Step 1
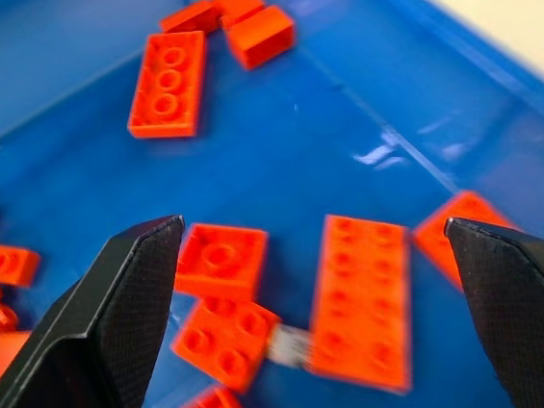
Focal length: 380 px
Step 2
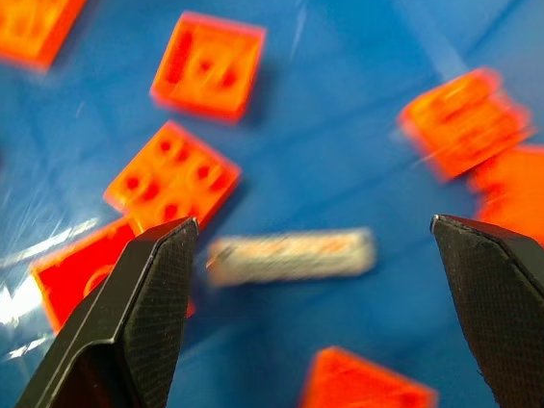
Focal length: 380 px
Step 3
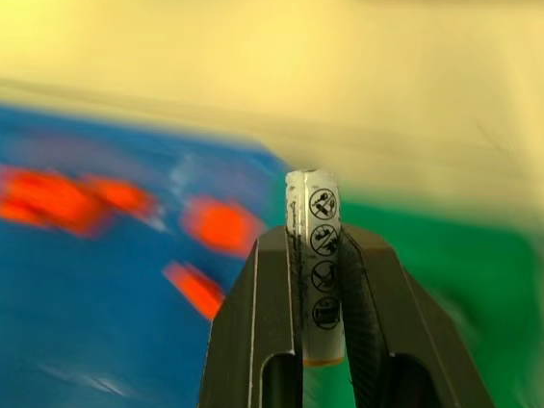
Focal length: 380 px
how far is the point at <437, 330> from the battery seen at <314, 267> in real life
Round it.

3 cm

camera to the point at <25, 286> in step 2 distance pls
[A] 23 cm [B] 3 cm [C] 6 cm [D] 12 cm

D

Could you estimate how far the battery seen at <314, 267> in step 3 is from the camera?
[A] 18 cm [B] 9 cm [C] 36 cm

B

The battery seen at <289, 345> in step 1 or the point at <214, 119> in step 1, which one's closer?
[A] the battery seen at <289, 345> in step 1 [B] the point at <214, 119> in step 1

A

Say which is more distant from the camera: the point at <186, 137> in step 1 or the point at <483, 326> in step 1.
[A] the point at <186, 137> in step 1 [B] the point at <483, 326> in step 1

A

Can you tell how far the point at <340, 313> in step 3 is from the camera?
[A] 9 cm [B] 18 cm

A

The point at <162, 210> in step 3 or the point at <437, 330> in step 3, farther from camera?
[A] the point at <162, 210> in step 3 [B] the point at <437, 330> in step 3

A

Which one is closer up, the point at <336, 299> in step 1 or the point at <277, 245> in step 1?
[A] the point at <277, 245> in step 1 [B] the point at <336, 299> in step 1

B

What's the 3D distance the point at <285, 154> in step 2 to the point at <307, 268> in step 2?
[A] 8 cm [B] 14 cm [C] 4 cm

C

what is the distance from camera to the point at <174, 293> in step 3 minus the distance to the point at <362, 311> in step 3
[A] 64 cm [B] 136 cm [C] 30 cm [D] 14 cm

D

